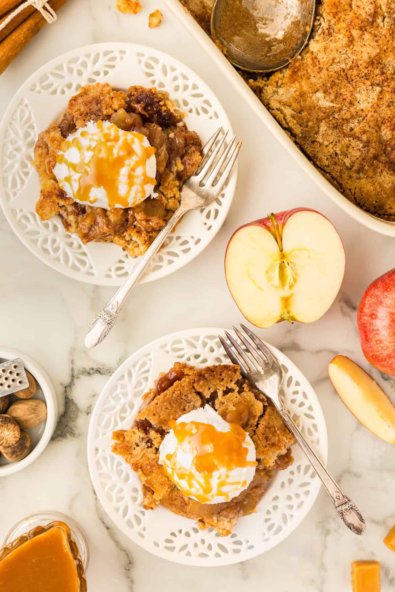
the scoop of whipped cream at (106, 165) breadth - 6.5 centimetres.
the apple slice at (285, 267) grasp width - 8.2 centimetres.
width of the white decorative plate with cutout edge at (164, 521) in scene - 16.4 centimetres.
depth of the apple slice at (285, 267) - 41.8 centimetres.
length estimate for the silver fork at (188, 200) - 17.5 centimetres.
